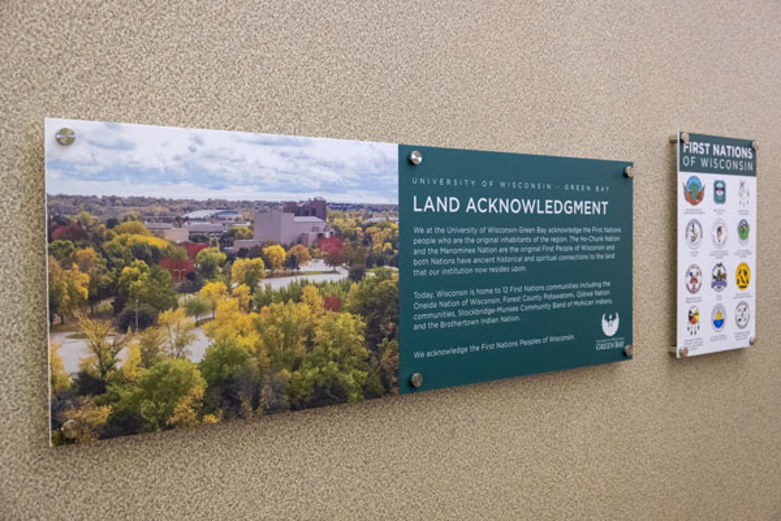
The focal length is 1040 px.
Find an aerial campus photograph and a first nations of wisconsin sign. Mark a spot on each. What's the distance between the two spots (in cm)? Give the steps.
Aerial campus photograph: at (215, 276), depth ~ 147.4 cm
First nations of wisconsin sign: at (715, 242), depth ~ 216.2 cm
Difference in the image plane ~ 92.9 cm
Depth difference = 216.2 - 147.4 = 68.8 cm
Distance = sqrt(difference in the image plane**2 + depth difference**2) = sqrt(92.9**2 + 68.8**2) = 115.6 cm
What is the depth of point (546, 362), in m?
1.820
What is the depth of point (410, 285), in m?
1.647
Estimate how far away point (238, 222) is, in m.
1.487
